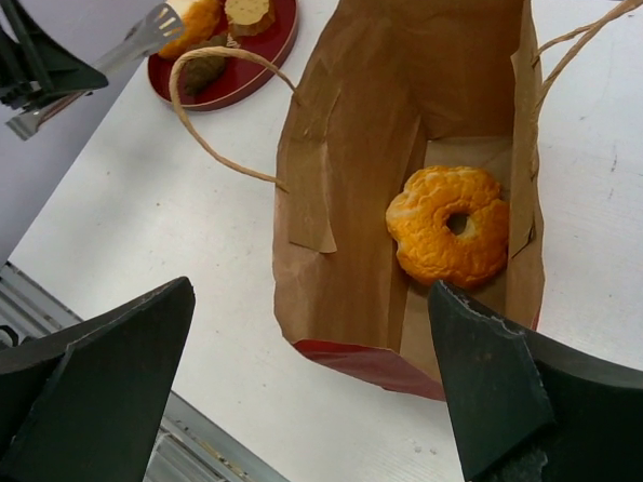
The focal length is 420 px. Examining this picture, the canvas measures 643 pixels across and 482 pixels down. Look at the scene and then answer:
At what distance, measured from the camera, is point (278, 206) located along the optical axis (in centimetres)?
27.9

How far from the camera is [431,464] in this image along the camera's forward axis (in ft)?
1.37

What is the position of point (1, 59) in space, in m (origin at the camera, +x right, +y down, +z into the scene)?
(-0.324, -0.183, 0.428)

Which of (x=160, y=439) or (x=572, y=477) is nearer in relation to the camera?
(x=572, y=477)

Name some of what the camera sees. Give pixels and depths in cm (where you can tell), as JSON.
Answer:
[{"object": "orange ridged ring-shaped bun", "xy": [449, 226]}, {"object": "golden roll", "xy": [195, 17], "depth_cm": 75.3}]

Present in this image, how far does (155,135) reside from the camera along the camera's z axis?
74.1cm

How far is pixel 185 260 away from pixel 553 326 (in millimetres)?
479

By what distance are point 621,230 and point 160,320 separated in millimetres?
478

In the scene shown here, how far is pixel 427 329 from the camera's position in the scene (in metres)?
0.47

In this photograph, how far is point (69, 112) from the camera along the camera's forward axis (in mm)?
801

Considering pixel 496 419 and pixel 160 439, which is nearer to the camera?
pixel 496 419

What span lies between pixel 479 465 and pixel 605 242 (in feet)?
1.40

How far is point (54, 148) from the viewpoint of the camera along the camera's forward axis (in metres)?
0.80

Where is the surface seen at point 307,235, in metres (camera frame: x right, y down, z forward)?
(-0.009, -0.004, 0.288)

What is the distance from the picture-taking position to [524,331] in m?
0.10

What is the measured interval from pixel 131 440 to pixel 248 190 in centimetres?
53.8

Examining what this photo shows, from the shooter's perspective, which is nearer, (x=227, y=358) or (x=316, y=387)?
(x=316, y=387)

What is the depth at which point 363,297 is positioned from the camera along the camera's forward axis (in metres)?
0.39
